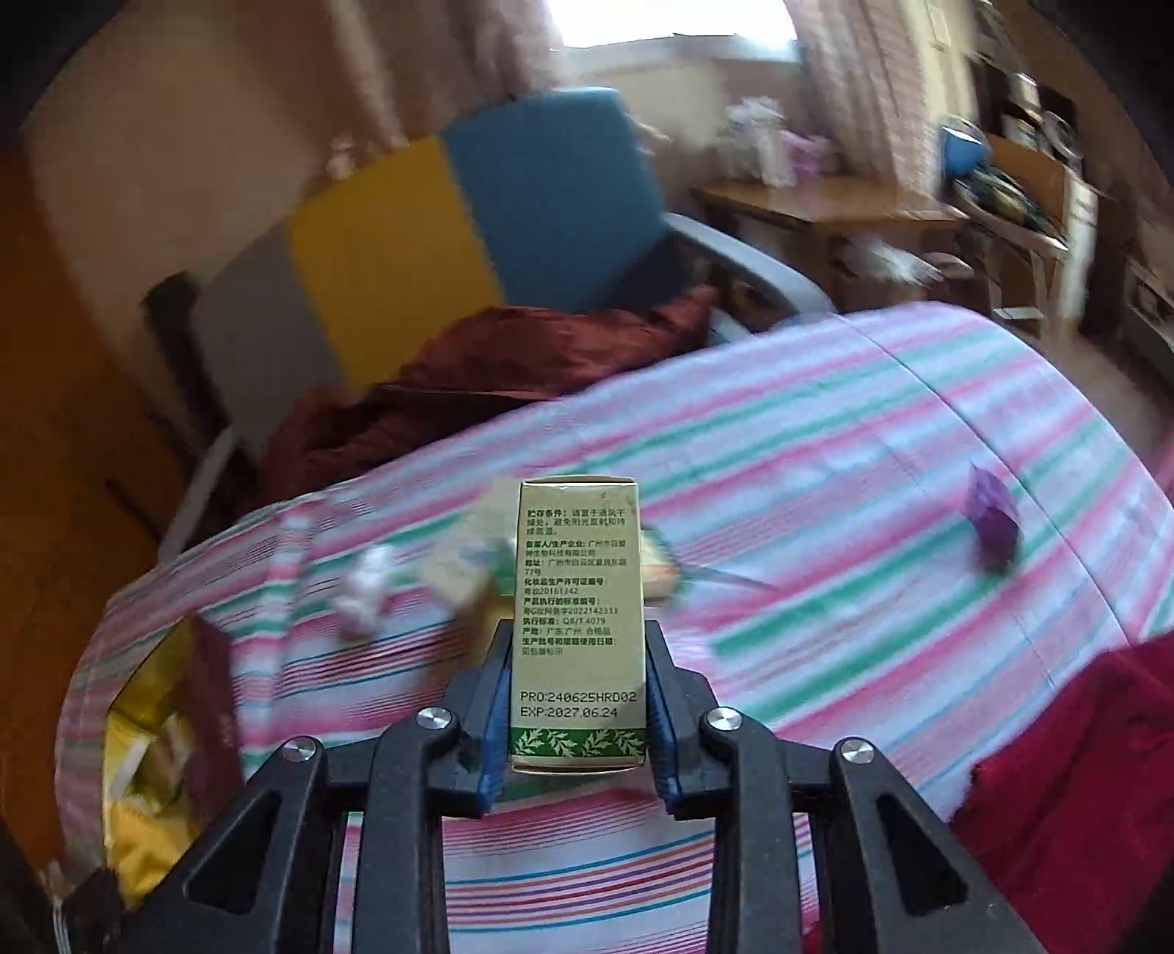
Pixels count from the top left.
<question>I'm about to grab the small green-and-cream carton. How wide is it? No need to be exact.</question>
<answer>The small green-and-cream carton: about 3cm.</answer>
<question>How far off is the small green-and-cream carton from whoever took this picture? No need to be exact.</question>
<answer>Looks like 10cm.</answer>
